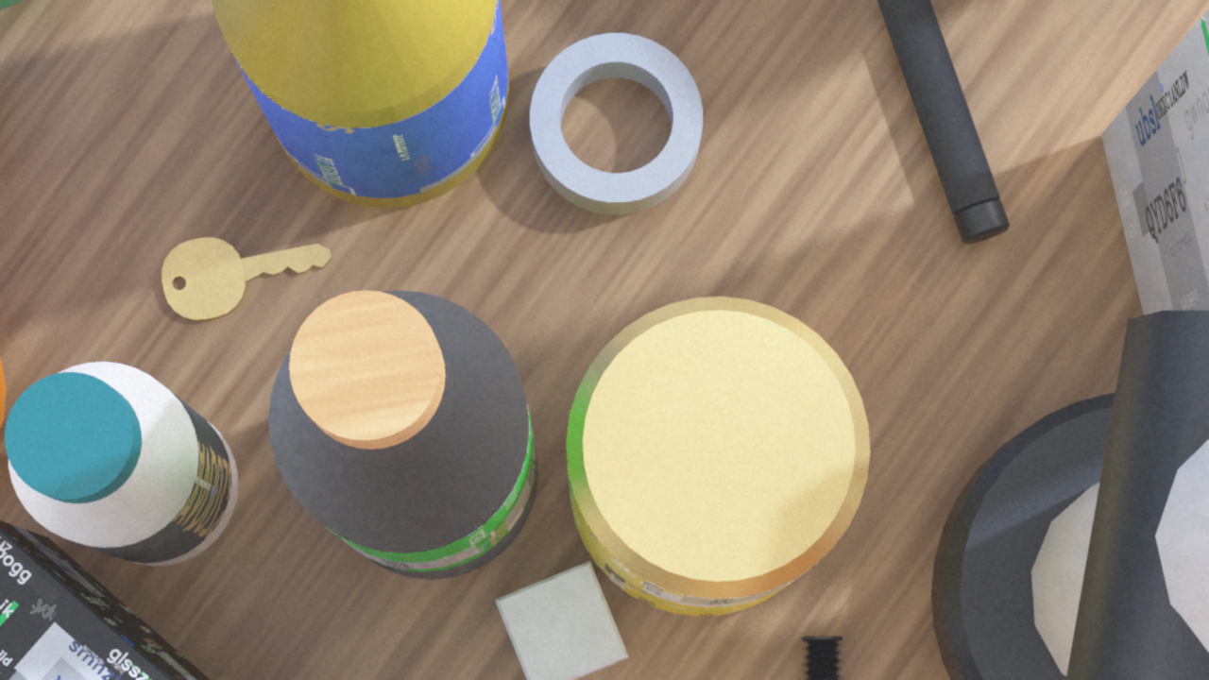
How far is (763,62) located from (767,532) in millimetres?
181

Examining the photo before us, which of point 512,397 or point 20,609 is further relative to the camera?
point 20,609

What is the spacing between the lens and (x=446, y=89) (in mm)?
674

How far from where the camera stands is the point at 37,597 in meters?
0.687

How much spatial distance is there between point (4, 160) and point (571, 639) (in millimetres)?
215

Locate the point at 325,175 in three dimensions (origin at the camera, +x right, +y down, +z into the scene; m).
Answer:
(-0.077, -0.045, 0.752)

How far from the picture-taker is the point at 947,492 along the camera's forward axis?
2.532ft

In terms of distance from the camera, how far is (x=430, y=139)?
2.329ft

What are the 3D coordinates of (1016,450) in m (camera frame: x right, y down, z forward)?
(0.111, 0.030, 0.739)

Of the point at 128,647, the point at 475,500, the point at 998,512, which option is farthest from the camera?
the point at 998,512

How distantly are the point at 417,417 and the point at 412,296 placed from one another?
0.096 metres

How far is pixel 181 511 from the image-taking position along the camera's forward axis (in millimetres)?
693

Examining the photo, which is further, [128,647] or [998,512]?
[998,512]

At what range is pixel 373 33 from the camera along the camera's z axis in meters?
0.642

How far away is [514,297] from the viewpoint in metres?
0.779

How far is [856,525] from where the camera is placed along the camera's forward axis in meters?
0.770

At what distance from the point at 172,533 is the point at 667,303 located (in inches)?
6.31
